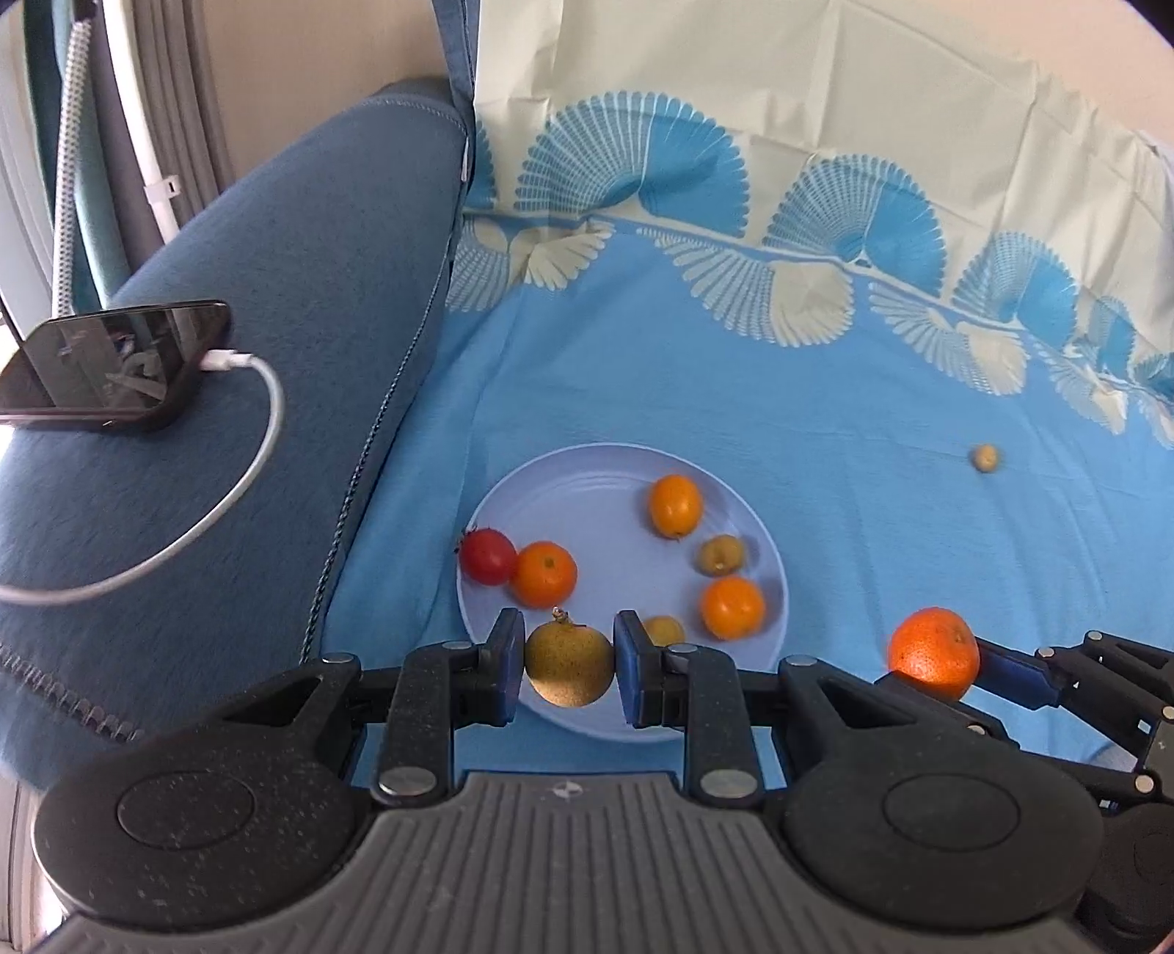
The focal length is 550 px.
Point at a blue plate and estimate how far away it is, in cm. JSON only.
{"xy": [580, 498], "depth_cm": 34.1}
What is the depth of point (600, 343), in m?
0.434
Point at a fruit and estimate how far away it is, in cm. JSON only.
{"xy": [569, 657], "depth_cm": 12.9}
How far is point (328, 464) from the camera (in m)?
0.268
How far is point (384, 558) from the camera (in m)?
0.298
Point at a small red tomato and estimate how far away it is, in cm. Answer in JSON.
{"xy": [486, 551], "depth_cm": 27.7}
